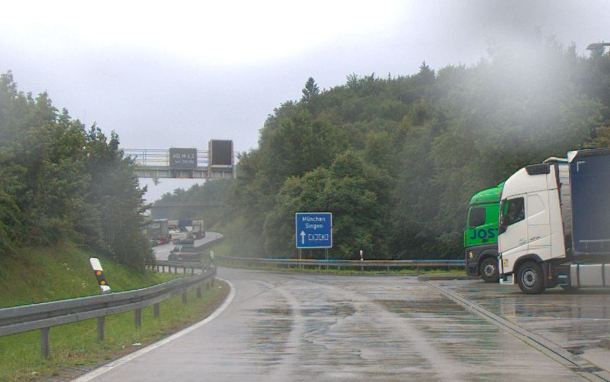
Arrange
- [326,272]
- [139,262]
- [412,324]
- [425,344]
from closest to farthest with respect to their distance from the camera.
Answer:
[425,344] < [412,324] < [139,262] < [326,272]

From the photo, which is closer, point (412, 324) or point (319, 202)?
point (412, 324)

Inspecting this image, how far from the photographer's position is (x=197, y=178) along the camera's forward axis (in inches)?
2507

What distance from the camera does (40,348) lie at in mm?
15150

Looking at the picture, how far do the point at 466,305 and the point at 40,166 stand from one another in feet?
36.7

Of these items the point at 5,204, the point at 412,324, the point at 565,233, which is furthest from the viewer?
the point at 565,233

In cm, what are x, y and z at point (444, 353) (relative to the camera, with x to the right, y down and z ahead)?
(199, 220, 1376)

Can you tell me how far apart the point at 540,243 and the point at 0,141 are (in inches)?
619

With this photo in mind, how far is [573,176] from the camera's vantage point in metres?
28.6

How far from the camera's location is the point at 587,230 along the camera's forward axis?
28054mm

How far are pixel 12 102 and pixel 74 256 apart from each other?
7.18 metres

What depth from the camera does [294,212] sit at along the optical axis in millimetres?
71331

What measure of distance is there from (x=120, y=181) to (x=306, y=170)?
4439 cm

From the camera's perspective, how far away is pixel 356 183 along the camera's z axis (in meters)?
71.3

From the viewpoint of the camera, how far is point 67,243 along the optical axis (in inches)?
1278

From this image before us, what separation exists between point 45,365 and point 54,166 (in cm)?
1732

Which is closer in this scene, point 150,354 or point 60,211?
point 150,354

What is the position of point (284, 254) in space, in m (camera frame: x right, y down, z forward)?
(-1.54, 4.54, 72.94)

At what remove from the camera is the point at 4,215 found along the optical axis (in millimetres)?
21181

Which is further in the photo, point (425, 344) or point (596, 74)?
point (596, 74)

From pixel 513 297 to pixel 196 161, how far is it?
35580 mm

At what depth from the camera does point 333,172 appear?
239ft

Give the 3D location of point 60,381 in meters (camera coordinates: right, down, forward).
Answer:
(-2.78, 2.06, 11.27)
